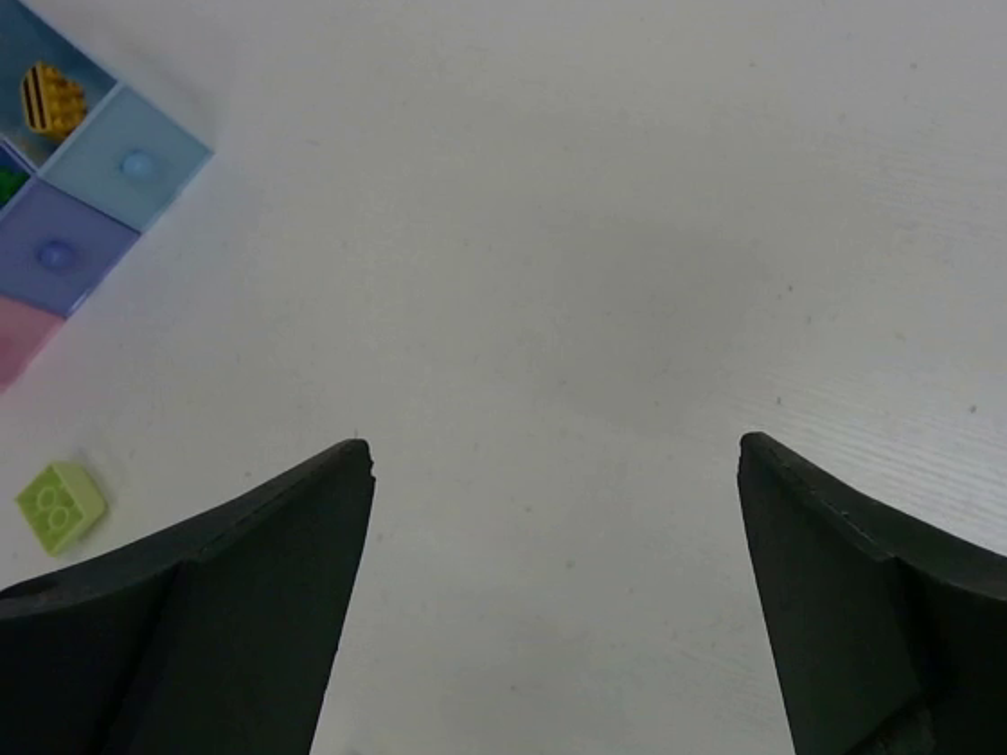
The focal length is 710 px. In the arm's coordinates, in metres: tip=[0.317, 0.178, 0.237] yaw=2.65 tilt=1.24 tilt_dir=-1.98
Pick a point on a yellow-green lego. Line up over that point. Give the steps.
Yellow-green lego: pixel (62, 504)
Spot straight below the gripper: (672, 547)
Offset right in the image: about -0.345 m
Offset up in the image: about 0.031 m
Image right, in the arm's axes = (cos(yaw), sin(yaw)) = (cos(2.65), sin(2.65)) = (-0.882, 0.472)
Image up, in the arm's axes = (-sin(yaw), cos(yaw)) = (-0.472, -0.882)
Move = offset right * image right + offset up * image up = -0.345 * (-0.882, 0.472) + 0.031 * (-0.472, -0.882) = (0.290, -0.190) m
Target = tip + move = (0.317, 0.178) + (0.290, -0.190) = (0.607, -0.012) m
Length of the move = sqrt(0.290^2 + (-0.190)^2) = 0.347 m
Lined up already (within 0.02 m)? 0.347 >= 0.02, so no
